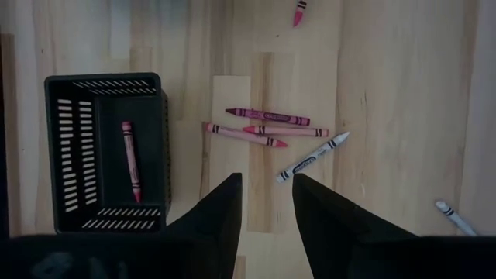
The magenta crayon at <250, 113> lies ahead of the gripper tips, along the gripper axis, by 16.8 centimeters.
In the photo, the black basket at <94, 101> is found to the left of the gripper.
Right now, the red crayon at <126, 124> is 22.6 centimeters from the gripper tips.
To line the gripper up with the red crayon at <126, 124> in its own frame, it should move 14.7 centimeters left and 2.1 centimeters down.
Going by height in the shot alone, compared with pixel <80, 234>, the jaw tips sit higher.
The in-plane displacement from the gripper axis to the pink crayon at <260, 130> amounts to 0.1 centimeters right and 2.6 centimeters down.
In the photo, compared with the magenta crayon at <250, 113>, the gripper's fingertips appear lower.
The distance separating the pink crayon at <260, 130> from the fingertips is 16.5 centimeters.
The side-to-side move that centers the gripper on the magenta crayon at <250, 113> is 1.0 centimeters left.
